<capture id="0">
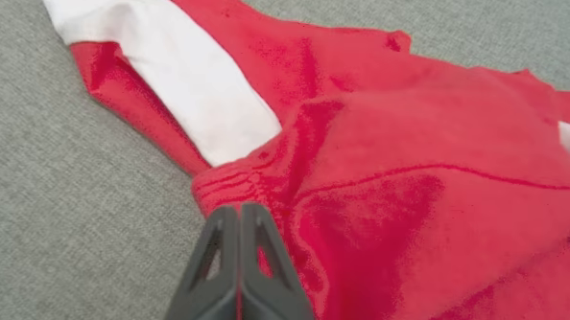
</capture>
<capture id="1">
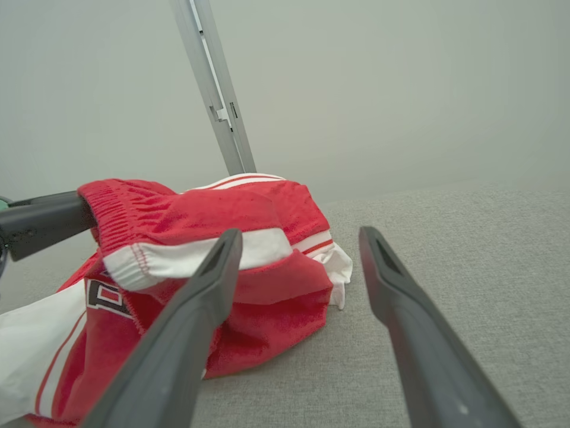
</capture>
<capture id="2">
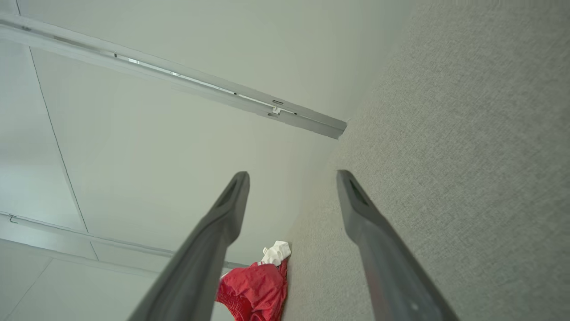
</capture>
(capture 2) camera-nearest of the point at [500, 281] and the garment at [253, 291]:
The point at [500, 281]
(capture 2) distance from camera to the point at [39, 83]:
695 mm
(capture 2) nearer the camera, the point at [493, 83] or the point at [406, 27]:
The point at [493, 83]
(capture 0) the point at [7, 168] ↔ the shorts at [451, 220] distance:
147 mm
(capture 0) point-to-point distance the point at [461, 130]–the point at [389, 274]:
40 mm
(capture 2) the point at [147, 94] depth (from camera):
714 mm
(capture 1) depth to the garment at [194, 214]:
159 mm
